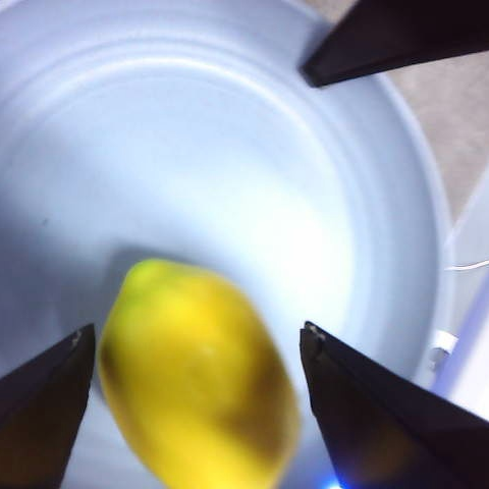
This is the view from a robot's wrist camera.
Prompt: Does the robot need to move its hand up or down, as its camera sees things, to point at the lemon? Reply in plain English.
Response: In this camera frame, the fingers aim at the lemon once they move down.

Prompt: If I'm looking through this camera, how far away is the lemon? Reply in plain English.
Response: The range from the camera to the lemon is 13.2cm.

